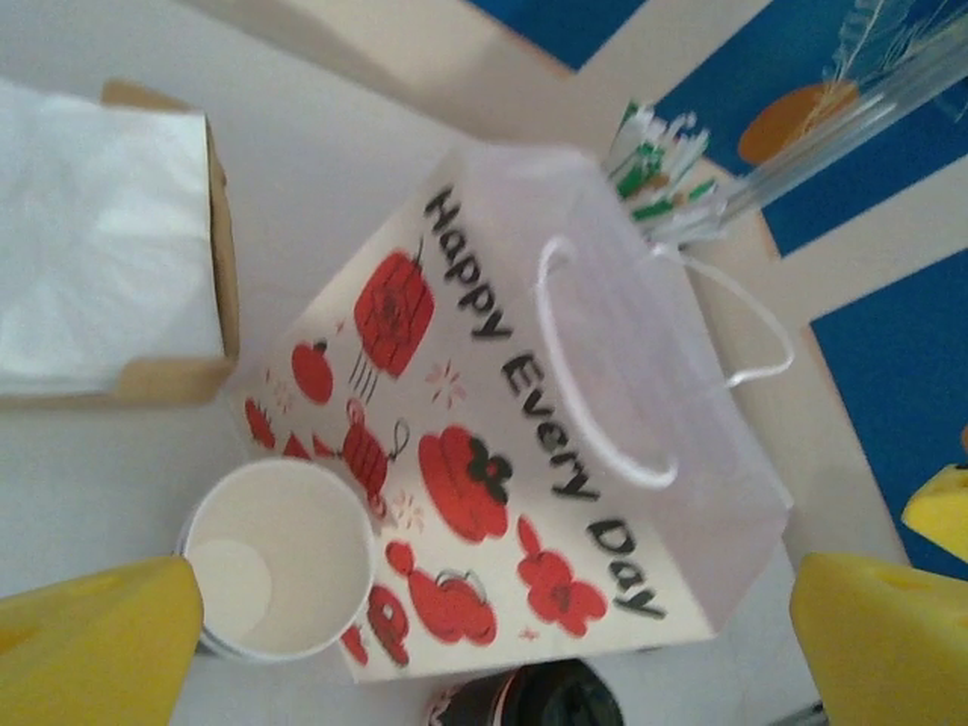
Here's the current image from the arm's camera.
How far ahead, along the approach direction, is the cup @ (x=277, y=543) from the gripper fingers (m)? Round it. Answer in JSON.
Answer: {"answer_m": 0.19}
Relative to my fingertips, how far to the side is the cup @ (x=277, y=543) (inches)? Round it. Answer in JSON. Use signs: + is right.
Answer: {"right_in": -5}
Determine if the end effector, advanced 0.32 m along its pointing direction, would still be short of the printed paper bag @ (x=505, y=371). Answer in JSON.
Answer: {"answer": false}
